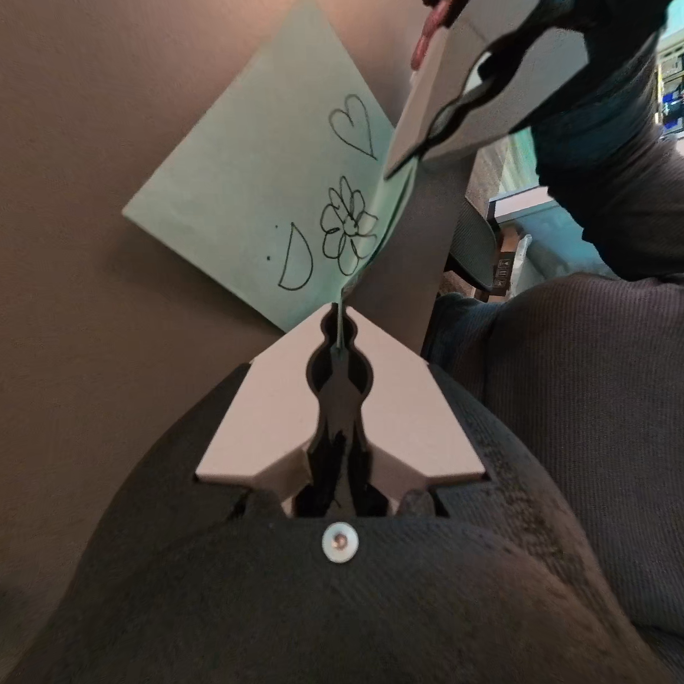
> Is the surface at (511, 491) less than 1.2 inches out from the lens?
No
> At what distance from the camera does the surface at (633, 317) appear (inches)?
10.5 inches
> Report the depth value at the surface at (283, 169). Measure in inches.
5.3 inches
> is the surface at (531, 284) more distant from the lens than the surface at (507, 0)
Yes
